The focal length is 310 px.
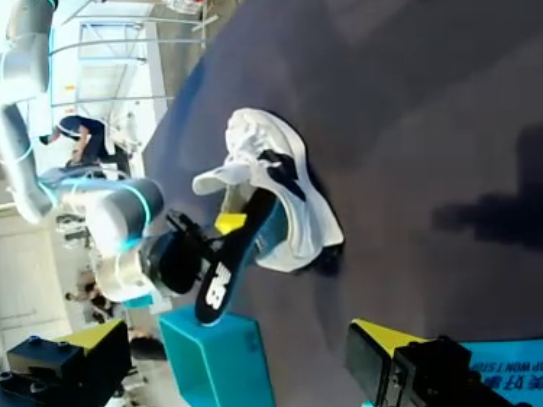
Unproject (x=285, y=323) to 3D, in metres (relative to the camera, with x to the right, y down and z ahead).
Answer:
(0.031, 0.232, 0.563)

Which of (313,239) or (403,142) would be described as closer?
(403,142)

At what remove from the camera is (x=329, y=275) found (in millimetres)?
461

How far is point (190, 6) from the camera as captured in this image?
2.12 meters

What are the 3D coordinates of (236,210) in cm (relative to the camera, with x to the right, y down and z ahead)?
(-5.0, 1.0, 44.0)

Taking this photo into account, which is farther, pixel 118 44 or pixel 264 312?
pixel 118 44

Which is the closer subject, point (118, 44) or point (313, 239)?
point (313, 239)

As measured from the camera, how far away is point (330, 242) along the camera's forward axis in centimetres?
43.8

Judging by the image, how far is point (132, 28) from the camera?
2993 millimetres

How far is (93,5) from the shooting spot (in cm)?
247.2

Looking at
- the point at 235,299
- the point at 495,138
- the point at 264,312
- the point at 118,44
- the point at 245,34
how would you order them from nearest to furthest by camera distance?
the point at 495,138, the point at 245,34, the point at 264,312, the point at 235,299, the point at 118,44

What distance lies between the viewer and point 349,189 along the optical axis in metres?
0.41

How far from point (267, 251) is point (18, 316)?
282.46 inches

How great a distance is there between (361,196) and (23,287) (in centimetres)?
708.6

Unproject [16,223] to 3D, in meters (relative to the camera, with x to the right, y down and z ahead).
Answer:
(-5.326, 0.406, 4.796)

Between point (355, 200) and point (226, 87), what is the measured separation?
1.270 ft

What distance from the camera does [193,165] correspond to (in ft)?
2.66

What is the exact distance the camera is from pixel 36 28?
43.1 cm

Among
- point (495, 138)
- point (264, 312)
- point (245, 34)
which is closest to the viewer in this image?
point (495, 138)

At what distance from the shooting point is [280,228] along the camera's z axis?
1.457 ft

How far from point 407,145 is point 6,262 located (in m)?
7.21

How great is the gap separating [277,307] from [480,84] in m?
0.51

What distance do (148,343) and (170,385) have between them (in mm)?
1671
